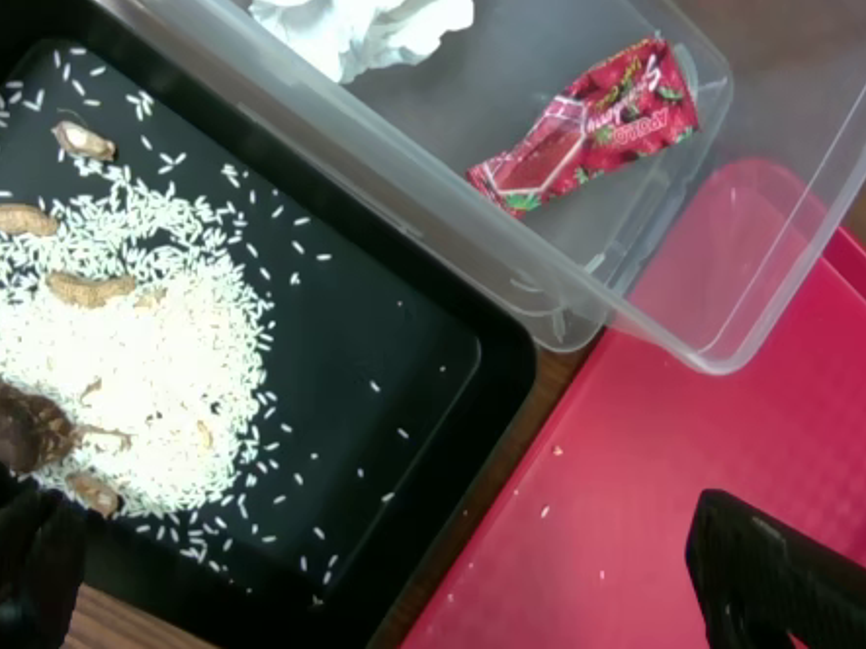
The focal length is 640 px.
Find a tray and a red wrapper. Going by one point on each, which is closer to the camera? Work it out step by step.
Tray: at (839, 434), depth ≈ 39.9 cm
Red wrapper: at (622, 114), depth ≈ 32.1 cm
Depths: 32.1 < 39.9
Closer: red wrapper
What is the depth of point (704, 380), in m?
0.37
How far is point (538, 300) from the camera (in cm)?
33.1
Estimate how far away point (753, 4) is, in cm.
30.2
